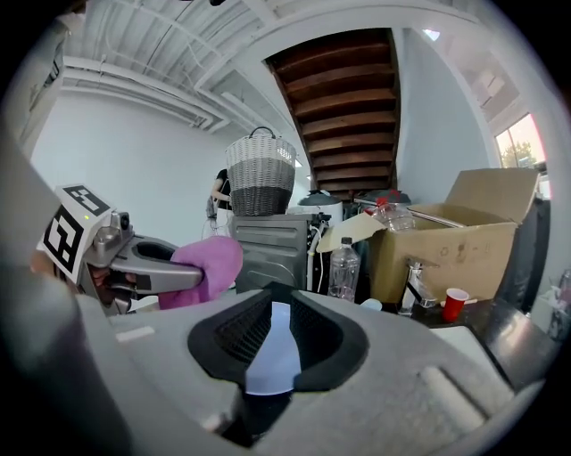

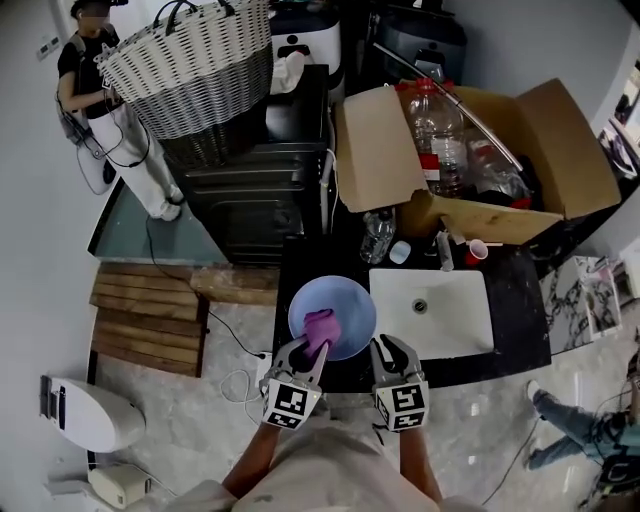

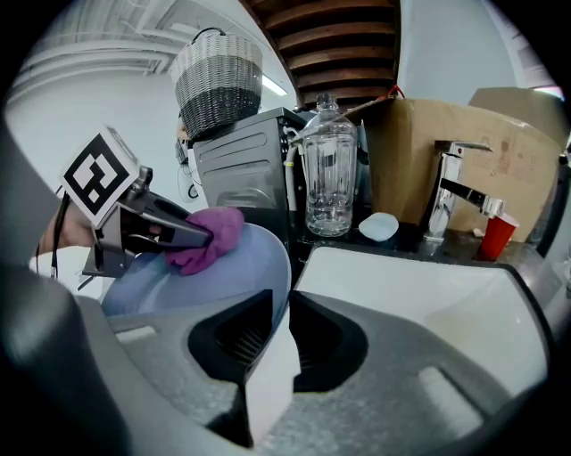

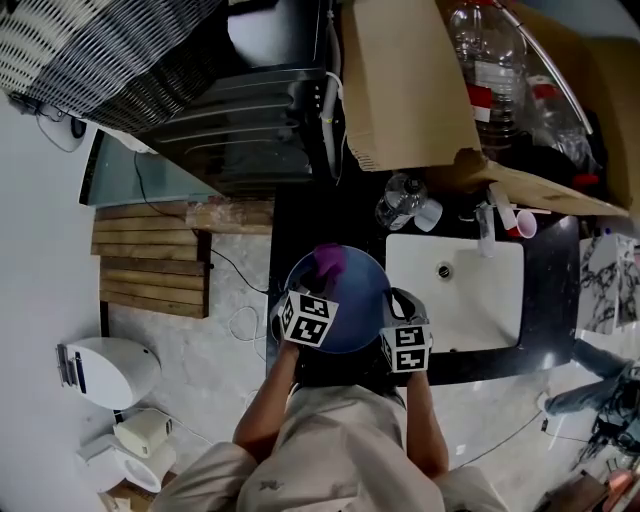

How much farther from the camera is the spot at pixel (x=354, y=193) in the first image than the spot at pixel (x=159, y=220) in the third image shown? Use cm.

192 centimeters.

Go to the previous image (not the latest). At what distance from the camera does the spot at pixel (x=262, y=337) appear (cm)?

9 centimeters.

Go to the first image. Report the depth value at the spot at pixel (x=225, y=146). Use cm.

207 centimeters.

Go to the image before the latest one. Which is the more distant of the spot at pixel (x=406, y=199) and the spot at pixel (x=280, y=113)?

The spot at pixel (x=280, y=113).

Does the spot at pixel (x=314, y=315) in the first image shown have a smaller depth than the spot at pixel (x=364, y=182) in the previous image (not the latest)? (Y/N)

Y.

